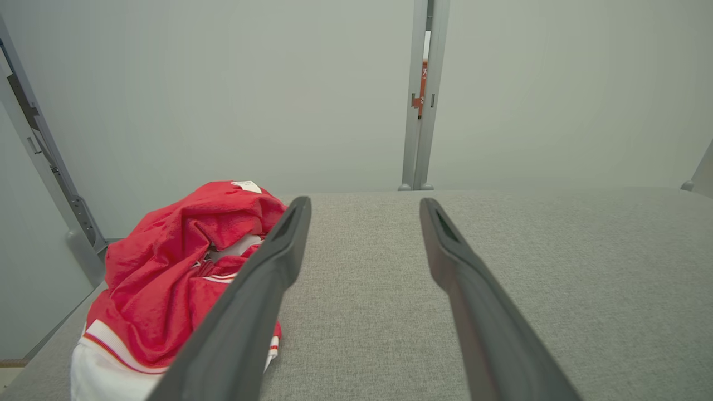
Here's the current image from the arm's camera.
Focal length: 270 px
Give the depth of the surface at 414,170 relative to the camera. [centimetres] 80.3 centimetres.
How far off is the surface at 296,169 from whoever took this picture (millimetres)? 779 millimetres.
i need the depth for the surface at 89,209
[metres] 0.795 metres.
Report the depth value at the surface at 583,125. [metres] 0.757 metres.
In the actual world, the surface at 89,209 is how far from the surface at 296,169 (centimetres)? 65.6 centimetres.
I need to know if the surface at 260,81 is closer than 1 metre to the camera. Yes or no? Yes.
